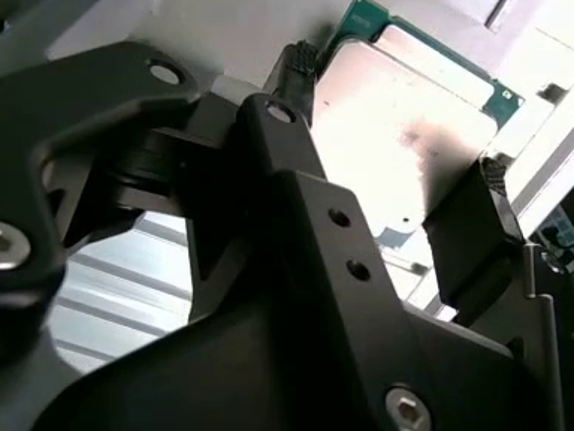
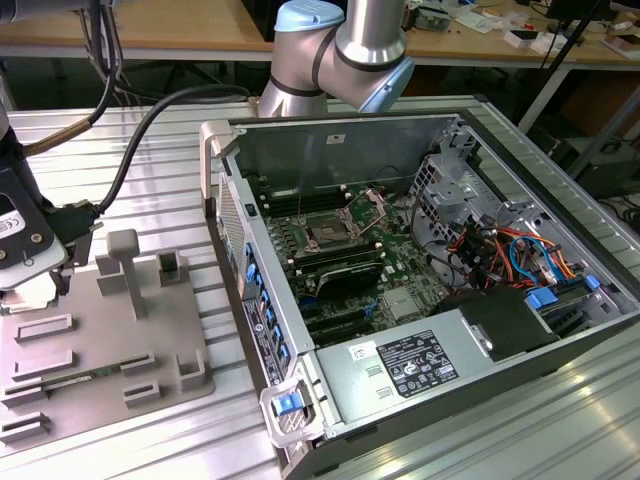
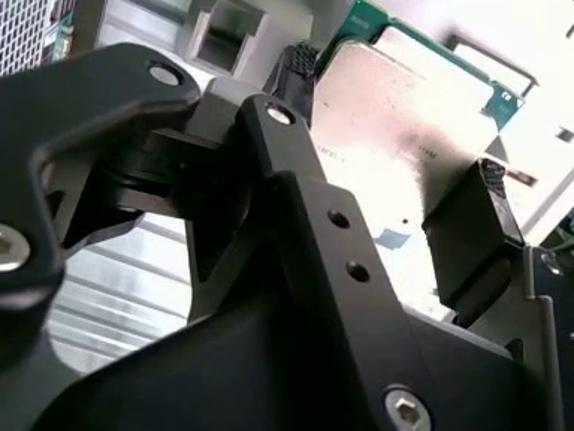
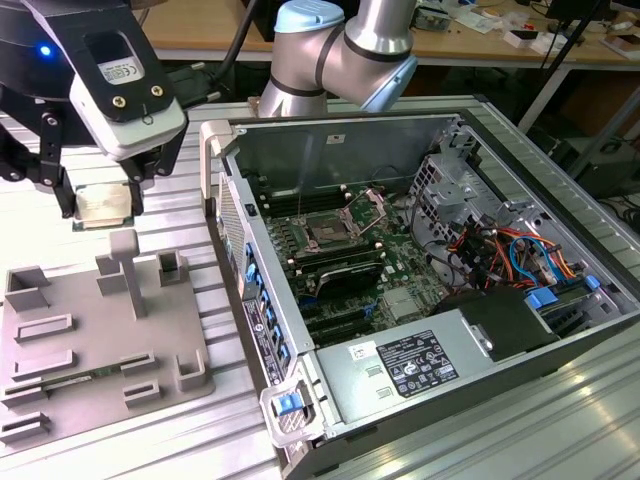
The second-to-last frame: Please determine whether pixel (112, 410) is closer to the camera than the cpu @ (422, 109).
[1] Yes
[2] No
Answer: 1
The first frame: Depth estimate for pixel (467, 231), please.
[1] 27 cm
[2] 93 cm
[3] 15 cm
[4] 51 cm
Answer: 3
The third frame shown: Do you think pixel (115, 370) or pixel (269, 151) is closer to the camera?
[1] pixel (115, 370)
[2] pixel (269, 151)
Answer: 1
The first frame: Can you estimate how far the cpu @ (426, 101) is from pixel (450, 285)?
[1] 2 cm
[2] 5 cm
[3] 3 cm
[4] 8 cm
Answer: 2
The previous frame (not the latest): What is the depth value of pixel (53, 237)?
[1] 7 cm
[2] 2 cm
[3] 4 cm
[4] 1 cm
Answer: 1
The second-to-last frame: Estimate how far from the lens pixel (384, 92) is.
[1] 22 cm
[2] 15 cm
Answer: 2
